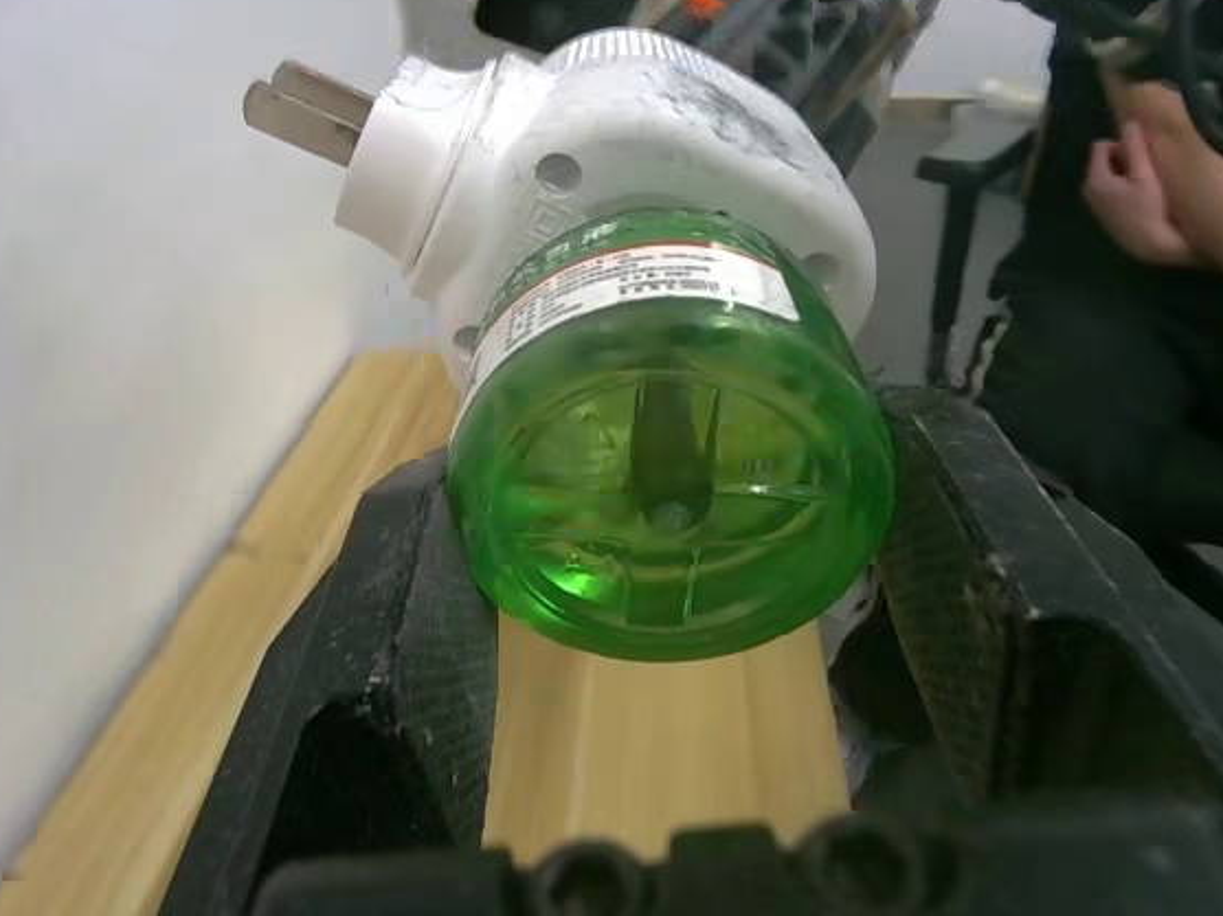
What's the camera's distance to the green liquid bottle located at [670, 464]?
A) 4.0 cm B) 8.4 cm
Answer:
B
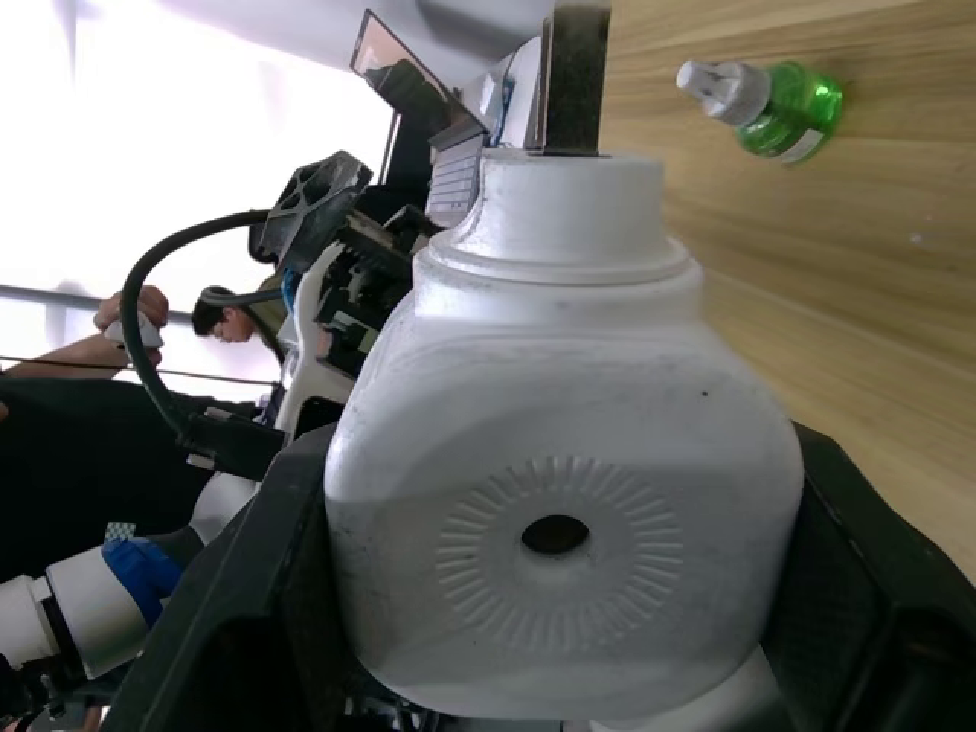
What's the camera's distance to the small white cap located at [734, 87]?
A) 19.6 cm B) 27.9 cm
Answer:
B
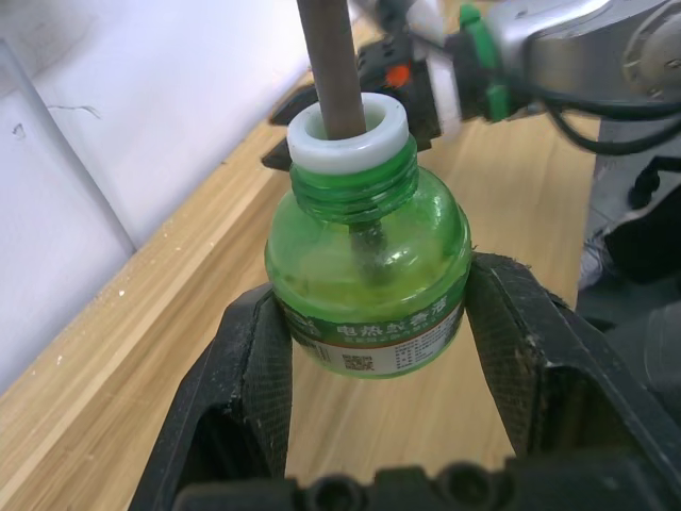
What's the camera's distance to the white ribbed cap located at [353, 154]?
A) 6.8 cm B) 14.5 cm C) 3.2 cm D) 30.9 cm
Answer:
A
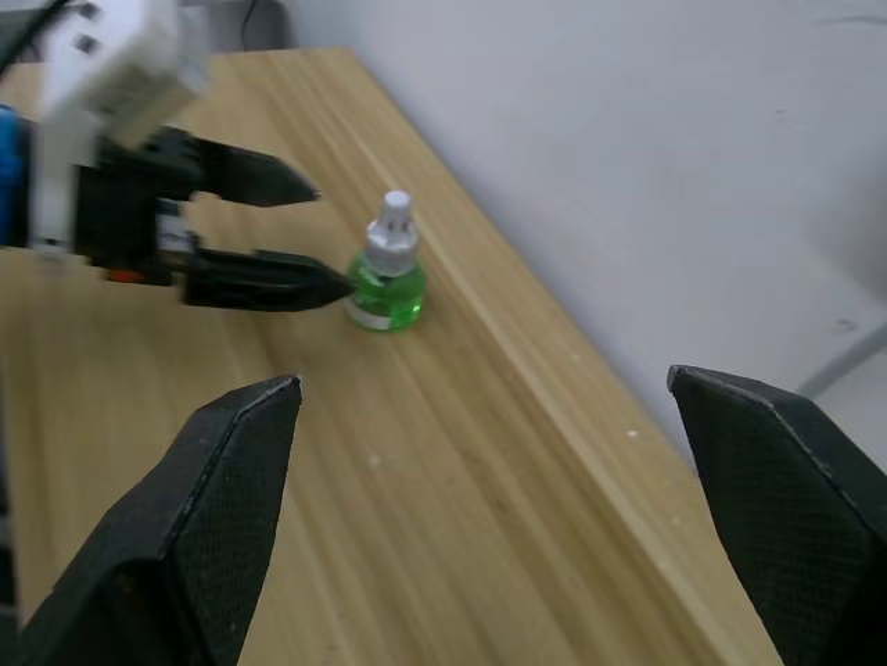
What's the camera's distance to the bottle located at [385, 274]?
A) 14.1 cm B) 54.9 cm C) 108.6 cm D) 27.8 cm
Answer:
D
